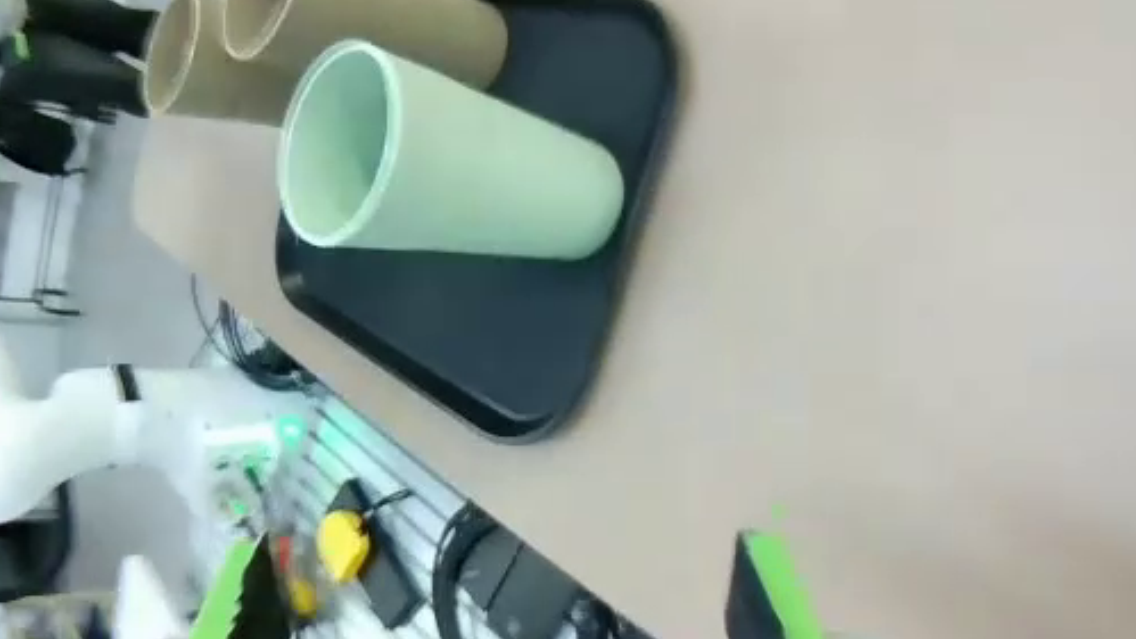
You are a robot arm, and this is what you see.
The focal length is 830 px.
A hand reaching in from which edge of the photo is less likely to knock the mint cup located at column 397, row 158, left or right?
right
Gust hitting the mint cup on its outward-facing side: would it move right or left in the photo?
right
